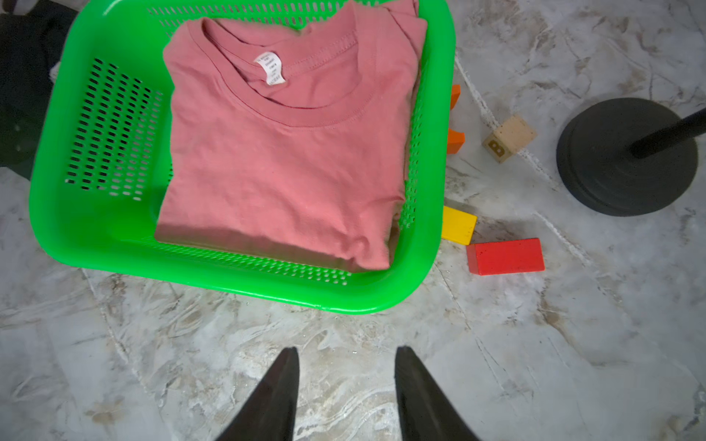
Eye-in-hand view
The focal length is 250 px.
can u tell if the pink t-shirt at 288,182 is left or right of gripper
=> Left.
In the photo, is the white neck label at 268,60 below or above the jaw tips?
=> Above.
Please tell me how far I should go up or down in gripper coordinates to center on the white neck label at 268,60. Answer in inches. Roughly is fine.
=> Up 4 in.
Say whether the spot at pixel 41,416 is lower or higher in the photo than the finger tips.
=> Lower.
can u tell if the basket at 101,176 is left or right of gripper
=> Left.
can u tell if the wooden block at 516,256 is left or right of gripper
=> Right.
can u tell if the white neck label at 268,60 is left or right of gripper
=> Left.
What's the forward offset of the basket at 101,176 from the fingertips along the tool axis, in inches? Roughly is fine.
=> 8 in.
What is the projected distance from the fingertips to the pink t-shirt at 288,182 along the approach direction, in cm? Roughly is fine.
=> 17 cm.
